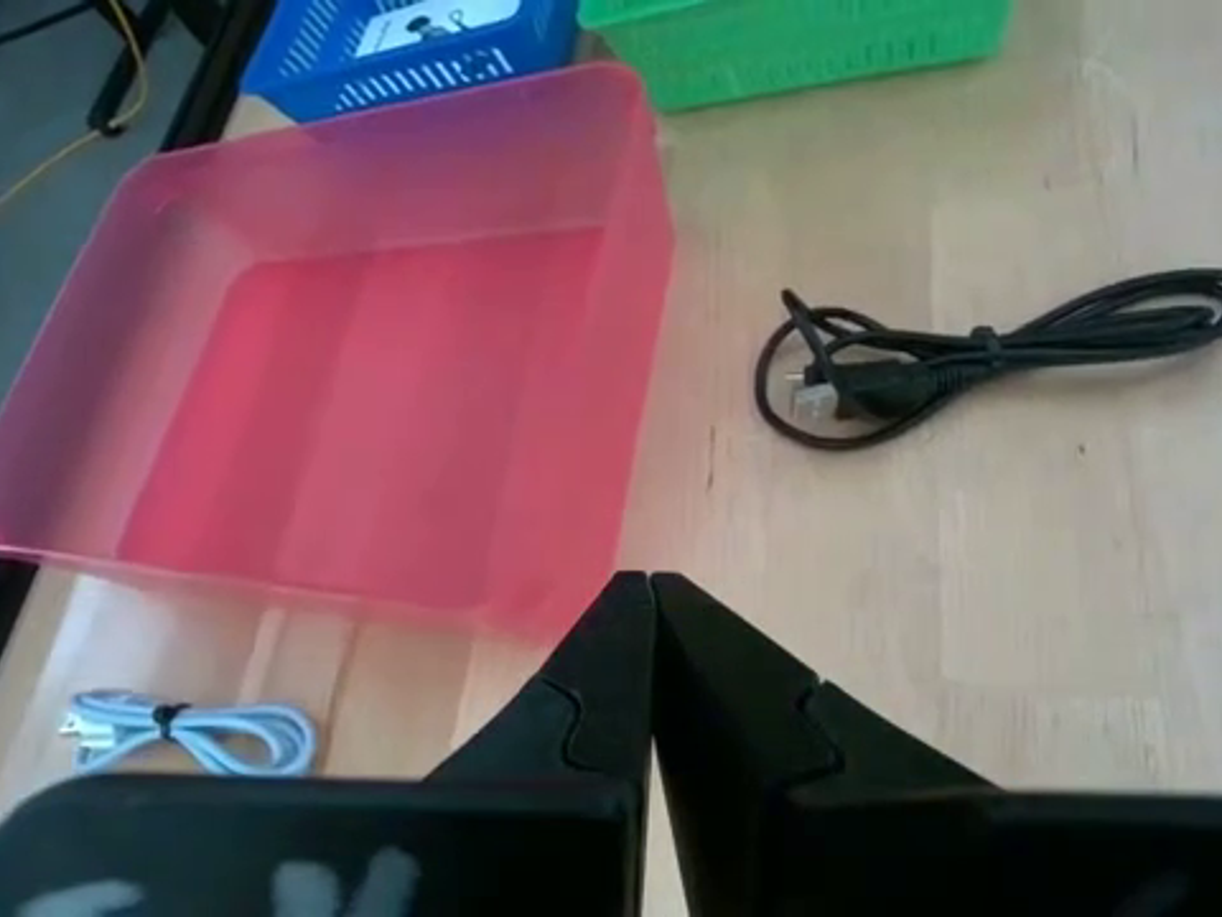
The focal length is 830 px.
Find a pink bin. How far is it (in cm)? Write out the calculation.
Position in the image: (322, 411)
Edges: (280, 595), (350, 119)
Apparent size = √((350 − 280)² + (595 − 119)²) = 481 px
Physical size ≈ 18.9 cm
Depth = focal length × physical size ÷ apparent size = 830 × 18.9 ÷ 481 = 32.6 cm
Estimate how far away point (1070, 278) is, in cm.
24.5
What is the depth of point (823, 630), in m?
0.231
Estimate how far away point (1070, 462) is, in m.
0.224
